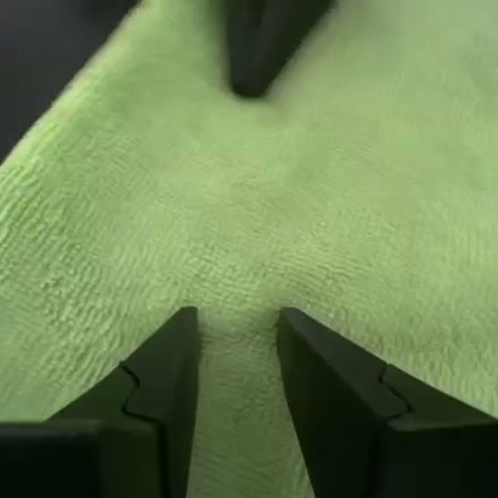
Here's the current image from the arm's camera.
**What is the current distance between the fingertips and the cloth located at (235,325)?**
Looks like 0.4 centimetres.

